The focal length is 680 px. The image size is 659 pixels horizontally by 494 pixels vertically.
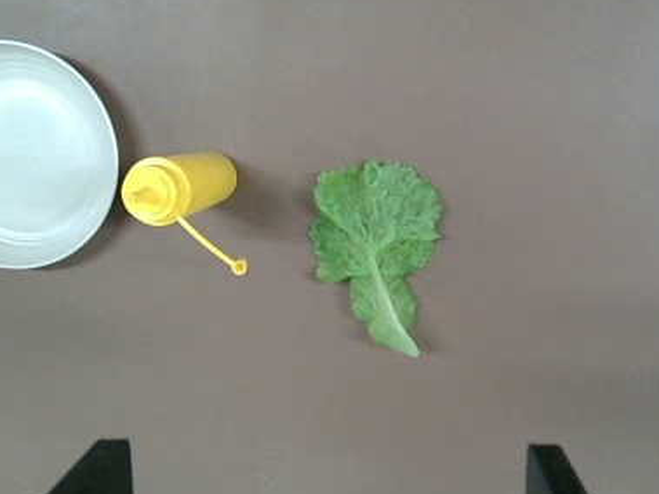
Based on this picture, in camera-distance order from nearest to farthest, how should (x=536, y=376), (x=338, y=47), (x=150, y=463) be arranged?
1. (x=338, y=47)
2. (x=536, y=376)
3. (x=150, y=463)

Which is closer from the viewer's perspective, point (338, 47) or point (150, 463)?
point (338, 47)

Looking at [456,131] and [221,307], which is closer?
[456,131]

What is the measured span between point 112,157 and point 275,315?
20.3cm

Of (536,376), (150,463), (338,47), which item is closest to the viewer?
(338,47)

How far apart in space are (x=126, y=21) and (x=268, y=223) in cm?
21.6

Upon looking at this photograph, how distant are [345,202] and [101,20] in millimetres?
267

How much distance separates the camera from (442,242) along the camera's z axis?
23.66 inches

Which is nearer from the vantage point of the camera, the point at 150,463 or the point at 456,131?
the point at 456,131

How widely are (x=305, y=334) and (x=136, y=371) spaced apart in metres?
0.166

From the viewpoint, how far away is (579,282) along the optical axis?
59.3 cm

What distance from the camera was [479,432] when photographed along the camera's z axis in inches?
24.87

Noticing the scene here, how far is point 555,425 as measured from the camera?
24.48 inches

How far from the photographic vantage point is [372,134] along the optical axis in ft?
1.931

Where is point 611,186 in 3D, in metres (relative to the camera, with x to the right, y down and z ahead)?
(0.248, -0.053, 0.573)

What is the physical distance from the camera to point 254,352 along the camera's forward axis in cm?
64.1

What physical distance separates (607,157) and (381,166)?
0.649 feet

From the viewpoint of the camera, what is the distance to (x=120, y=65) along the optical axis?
60.1 cm

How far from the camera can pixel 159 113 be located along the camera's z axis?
0.606 metres

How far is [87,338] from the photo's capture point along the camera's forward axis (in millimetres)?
657

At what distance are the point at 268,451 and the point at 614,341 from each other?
34.1 cm

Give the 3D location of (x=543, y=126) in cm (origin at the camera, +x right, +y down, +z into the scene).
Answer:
(18.6, -10.5, 56.9)

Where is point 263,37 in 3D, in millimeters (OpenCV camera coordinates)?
(-57, -182, 582)
